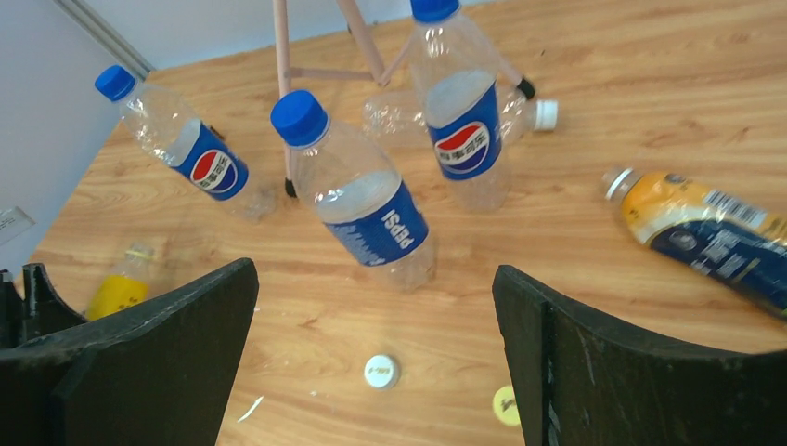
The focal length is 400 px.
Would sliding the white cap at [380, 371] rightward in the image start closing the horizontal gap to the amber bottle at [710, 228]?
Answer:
yes
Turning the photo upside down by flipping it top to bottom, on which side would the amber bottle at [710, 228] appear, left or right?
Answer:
right
